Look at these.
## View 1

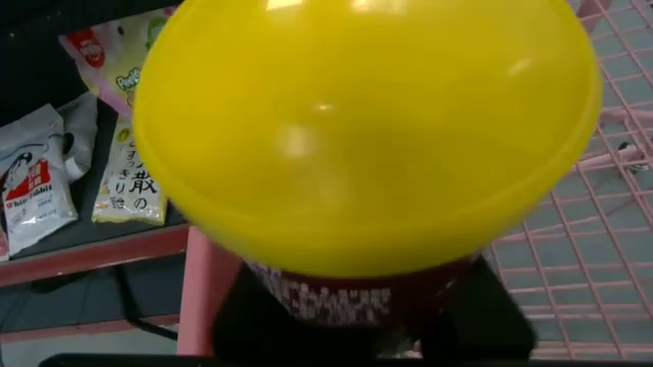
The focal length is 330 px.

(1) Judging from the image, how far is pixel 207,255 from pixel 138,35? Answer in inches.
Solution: The segment joining pixel 207,255 and pixel 138,35 has a length of 10.4 inches.
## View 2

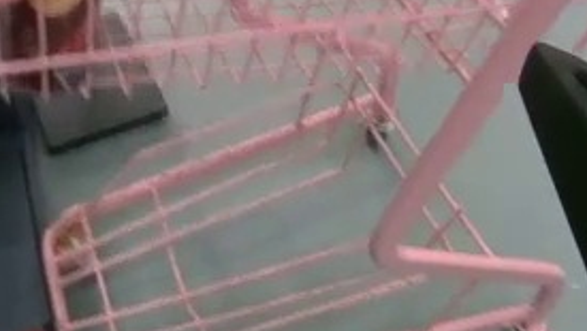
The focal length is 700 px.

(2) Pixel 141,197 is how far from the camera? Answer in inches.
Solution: From the viewpoint of this photo, pixel 141,197 is 40.5 inches away.
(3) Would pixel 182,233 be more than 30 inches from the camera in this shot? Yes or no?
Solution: Yes.
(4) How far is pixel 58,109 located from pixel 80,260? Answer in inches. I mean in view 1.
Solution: The real-world distance between pixel 58,109 and pixel 80,260 is approximately 11.4 inches.
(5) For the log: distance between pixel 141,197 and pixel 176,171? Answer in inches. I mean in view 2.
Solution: The distance from pixel 141,197 to pixel 176,171 is 2.5 inches.
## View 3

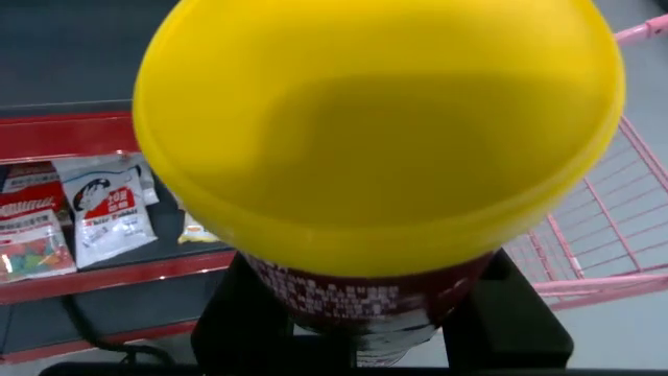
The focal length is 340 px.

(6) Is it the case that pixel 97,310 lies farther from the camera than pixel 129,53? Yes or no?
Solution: Yes.
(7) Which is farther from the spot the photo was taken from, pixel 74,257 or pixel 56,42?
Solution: Of pixel 74,257 and pixel 56,42, the one sitting further away is pixel 74,257.
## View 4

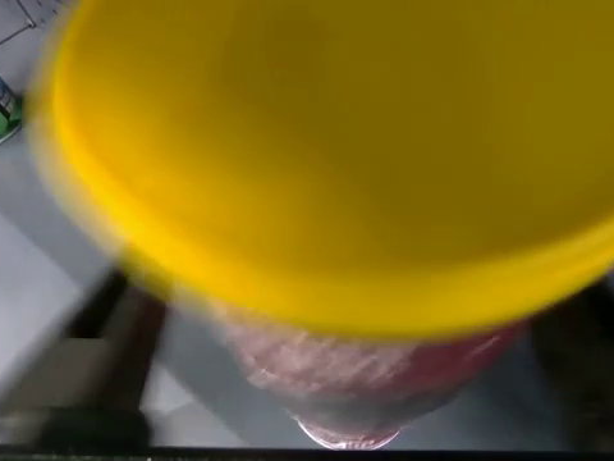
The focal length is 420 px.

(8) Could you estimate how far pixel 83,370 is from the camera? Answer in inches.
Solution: The z-distance from the camera to pixel 83,370 is 2.9 inches.
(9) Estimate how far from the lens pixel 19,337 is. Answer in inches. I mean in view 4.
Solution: Seen from the camera, pixel 19,337 lies at a depth of 10.1 inches.
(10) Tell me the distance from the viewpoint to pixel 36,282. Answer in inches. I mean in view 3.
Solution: Measured from the camera, pixel 36,282 is 23.6 inches away.
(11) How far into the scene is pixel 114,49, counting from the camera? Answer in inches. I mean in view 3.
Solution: The distance from the camera to pixel 114,49 comes out to 12.8 inches.
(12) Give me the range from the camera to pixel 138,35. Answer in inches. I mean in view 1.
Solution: Pixel 138,35 appears at a camera distance of 12.4 inches.
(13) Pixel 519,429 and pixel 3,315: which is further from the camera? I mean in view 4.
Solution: Of pixel 519,429 and pixel 3,315, the one farther from the camera is pixel 3,315.
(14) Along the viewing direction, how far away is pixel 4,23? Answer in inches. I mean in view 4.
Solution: The estimated depth of pixel 4,23 from the camera is 17.8 inches.
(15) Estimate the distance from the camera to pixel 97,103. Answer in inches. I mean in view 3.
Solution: Seen from the camera, pixel 97,103 lies at a depth of 11.4 inches.
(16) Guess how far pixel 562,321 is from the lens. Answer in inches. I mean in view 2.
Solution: Judging by eye, pixel 562,321 is 40.2 inches from the camera.
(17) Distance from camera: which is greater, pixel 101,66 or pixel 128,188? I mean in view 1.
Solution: Looking at pixel 101,66 and pixel 128,188, the one further back is pixel 128,188.
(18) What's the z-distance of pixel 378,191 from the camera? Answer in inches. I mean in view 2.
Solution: The distance from the camera to pixel 378,191 comes out to 43.2 inches.
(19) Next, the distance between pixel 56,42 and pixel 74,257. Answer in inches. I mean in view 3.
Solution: The estimated distance from pixel 74,257 to pixel 56,42 is 17.3 inches.
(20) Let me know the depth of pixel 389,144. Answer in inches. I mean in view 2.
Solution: Judging by eye, pixel 389,144 is 45.2 inches from the camera.
